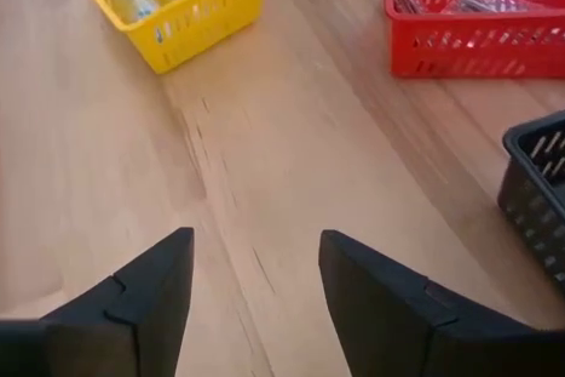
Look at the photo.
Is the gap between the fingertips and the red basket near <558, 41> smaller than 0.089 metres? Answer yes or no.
no
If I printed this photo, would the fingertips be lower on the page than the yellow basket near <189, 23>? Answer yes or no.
yes
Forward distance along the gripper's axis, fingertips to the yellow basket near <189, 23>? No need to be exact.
about 18 centimetres
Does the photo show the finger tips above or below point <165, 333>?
above
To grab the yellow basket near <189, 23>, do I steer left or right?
left
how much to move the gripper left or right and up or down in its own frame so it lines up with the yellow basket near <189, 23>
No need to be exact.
left: 4 centimetres, up: 6 centimetres
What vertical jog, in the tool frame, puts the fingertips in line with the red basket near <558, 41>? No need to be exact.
up: 5 centimetres
